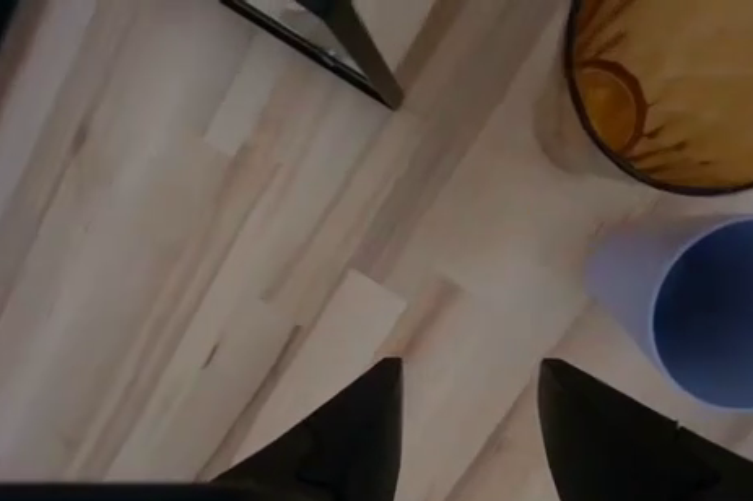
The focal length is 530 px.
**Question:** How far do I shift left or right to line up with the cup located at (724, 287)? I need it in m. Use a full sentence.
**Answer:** Seen from the wrist camera, the cup located at (724, 287) is offset from the fingertips by 0.146m right.

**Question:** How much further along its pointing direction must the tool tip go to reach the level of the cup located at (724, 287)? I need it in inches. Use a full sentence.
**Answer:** Looking down the gripper's axis, the fingertips are behind the cup located at (724, 287) by 6.6in.

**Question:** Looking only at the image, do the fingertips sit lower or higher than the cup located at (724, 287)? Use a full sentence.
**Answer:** The fingertips are lower in the image.

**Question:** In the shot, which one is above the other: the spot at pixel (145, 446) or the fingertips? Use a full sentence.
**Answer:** In the shot, the fingertips are above the spot at pixel (145, 446).

